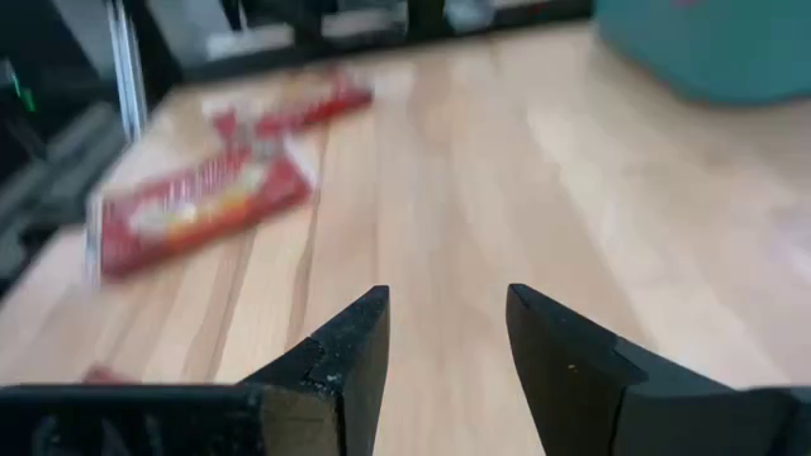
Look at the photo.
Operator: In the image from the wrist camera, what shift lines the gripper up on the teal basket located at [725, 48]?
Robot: 237 millimetres to the right, 77 millimetres up
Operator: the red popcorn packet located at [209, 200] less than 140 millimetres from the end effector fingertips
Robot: no
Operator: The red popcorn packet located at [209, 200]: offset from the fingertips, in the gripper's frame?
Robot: 172 millimetres to the left, 38 millimetres down, 221 millimetres forward
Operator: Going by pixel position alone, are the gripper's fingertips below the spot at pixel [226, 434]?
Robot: no
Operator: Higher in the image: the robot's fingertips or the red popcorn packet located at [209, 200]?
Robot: the red popcorn packet located at [209, 200]
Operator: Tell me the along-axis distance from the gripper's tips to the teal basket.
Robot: 250 millimetres
